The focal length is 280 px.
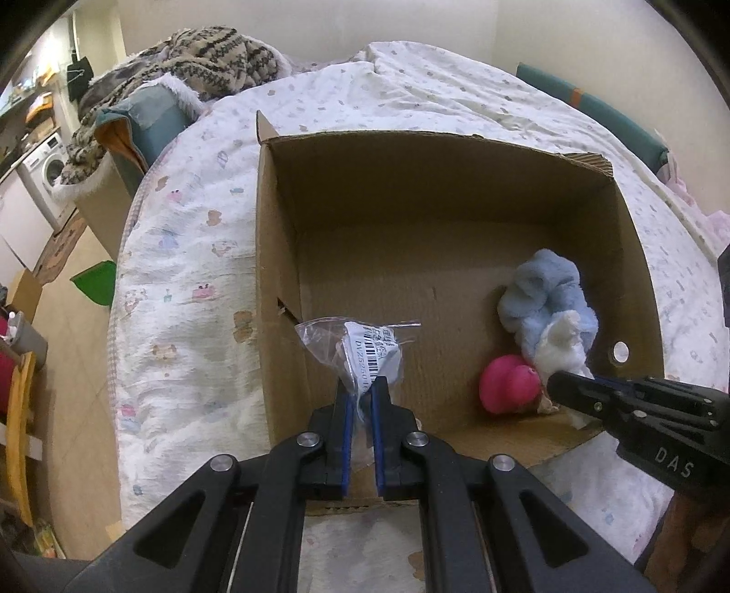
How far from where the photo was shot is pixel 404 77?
0.699 metres

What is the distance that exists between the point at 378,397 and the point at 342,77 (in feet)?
3.176

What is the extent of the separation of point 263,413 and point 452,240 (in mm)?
213

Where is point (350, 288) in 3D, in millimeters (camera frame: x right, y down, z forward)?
(-9, -17, 219)

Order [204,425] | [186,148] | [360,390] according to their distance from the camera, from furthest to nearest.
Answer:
1. [186,148]
2. [204,425]
3. [360,390]

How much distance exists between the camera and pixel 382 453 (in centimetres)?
7.6

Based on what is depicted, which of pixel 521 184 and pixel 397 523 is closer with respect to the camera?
pixel 397 523

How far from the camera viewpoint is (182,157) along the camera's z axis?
304 millimetres

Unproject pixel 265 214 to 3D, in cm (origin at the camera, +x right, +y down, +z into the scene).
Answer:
(-4.6, -4.6, 12.5)

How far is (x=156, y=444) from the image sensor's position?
6.25 inches

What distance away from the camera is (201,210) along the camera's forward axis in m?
0.291

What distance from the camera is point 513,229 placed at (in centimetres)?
24.3

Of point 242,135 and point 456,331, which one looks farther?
point 242,135

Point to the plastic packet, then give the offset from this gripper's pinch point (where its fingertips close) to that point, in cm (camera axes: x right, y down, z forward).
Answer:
[365,351], offset (0.2, -1.7, -1.2)

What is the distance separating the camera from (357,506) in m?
0.100

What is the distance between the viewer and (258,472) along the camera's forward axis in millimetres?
68

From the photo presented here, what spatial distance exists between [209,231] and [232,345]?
14.9 cm

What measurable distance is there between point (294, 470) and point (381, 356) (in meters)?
0.068
